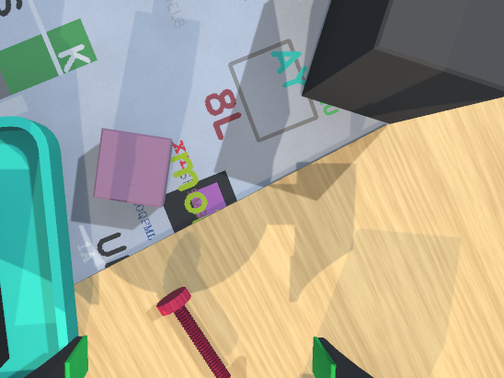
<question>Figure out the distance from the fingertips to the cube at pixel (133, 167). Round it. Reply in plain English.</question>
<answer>Estimated at 0.07 metres.</answer>
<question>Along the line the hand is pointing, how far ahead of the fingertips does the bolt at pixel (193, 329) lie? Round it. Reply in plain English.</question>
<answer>Roughly 0.03 metres ahead of the tips.</answer>
